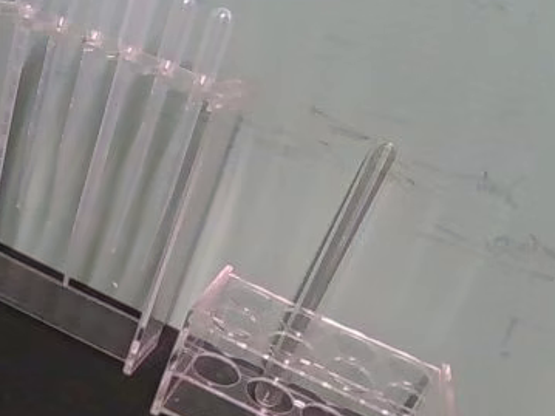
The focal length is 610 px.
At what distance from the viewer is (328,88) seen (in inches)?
14.68

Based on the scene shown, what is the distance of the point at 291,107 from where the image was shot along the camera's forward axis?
0.38 metres

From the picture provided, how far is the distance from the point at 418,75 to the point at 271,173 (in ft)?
0.35

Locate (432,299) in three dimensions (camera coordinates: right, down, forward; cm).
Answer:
(9.7, 5.8, 38.9)

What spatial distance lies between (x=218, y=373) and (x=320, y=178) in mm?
140

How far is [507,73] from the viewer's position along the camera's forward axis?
0.35 m

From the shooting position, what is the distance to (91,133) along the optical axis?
403mm

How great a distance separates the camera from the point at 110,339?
0.39 m

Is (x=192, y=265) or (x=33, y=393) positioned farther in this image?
(x=192, y=265)

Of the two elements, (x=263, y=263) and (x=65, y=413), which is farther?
(x=263, y=263)

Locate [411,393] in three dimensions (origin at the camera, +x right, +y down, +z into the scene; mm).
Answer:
(88, 122, 398)

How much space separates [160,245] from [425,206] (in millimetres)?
179

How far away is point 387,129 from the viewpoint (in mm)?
370

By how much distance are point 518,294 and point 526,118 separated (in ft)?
0.35

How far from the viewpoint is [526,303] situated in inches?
14.82

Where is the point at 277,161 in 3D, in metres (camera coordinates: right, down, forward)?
(-0.001, -0.029, 0.391)

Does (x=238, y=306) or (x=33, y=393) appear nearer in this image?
(x=33, y=393)

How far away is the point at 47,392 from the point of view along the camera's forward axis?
0.33 m

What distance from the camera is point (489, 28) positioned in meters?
0.34

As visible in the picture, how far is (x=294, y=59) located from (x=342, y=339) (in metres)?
0.18

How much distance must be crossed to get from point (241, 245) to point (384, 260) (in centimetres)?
9.4
